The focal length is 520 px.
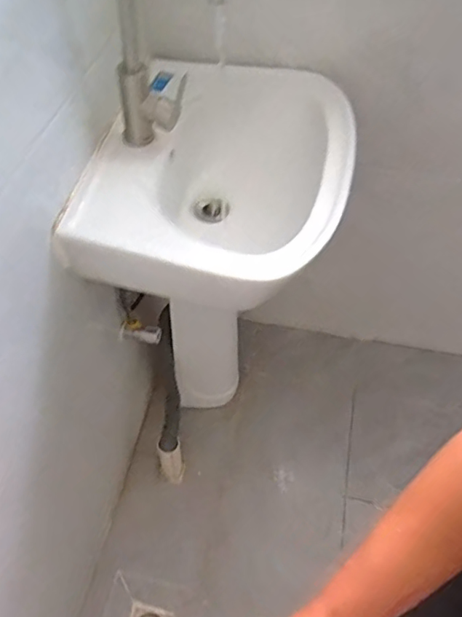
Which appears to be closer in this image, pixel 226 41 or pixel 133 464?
pixel 226 41

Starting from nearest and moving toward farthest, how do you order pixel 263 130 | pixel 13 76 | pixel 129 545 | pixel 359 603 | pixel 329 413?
pixel 359 603 → pixel 13 76 → pixel 263 130 → pixel 129 545 → pixel 329 413

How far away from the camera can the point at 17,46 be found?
2.024 feet

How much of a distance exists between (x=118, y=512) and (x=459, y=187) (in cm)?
108.5

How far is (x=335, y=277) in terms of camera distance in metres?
1.42

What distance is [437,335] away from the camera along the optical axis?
152.9 cm

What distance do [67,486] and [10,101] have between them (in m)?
0.87

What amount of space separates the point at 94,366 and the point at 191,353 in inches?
10.67

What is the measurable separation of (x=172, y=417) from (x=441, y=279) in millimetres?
798

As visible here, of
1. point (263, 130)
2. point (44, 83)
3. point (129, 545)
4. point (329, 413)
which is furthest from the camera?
point (329, 413)

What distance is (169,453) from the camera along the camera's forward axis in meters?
1.19

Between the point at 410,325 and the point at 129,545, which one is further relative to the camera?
the point at 410,325

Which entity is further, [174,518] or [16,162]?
[174,518]

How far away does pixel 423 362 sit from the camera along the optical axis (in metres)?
1.57

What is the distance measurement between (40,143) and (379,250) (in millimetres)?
922

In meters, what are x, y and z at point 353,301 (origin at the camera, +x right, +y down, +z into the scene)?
(0.348, -0.017, 1.489)

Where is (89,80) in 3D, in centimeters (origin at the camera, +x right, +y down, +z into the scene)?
(-21.0, -33.7, 77.4)

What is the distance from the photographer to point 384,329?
1.55 meters

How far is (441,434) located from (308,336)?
0.47 metres

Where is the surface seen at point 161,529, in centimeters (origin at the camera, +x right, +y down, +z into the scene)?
(-16.8, 53.7, 123.8)

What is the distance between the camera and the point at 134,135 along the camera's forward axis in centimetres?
84.7

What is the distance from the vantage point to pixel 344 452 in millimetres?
1447

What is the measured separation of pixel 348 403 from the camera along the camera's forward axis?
4.989ft
